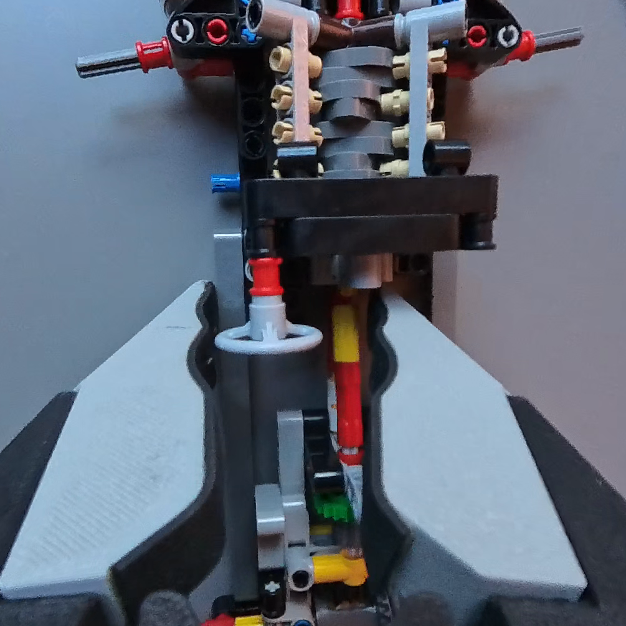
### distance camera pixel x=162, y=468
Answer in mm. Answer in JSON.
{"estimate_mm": 76}

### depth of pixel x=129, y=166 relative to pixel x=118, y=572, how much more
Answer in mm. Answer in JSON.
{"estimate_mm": 84}

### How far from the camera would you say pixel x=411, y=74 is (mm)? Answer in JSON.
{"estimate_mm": 119}

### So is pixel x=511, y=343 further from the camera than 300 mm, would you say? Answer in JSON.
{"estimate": false}

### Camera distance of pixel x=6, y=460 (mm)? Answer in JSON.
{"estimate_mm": 76}

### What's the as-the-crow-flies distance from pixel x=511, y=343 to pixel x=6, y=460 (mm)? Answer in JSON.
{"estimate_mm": 149}

